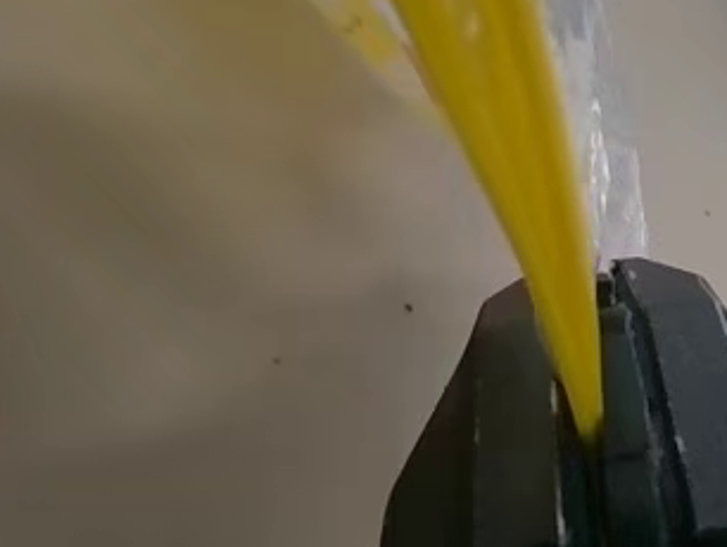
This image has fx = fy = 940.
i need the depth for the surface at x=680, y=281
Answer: 78 mm
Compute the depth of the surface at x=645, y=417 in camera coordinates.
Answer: 64 mm
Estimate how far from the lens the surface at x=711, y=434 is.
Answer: 62 mm
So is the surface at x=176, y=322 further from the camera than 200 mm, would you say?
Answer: No
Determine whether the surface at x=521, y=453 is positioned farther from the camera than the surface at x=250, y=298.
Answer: No
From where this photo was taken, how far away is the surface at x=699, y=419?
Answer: 63 mm
